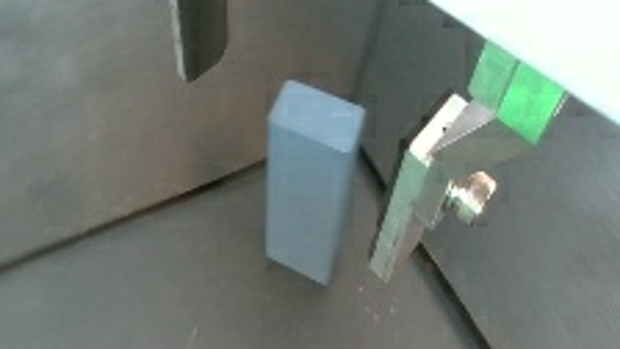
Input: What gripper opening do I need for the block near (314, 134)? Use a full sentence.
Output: The width of the block near (314, 134) is 5.2 centimeters.
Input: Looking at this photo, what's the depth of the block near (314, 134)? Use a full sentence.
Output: The block near (314, 134) sits 24.4 centimeters from the camera.
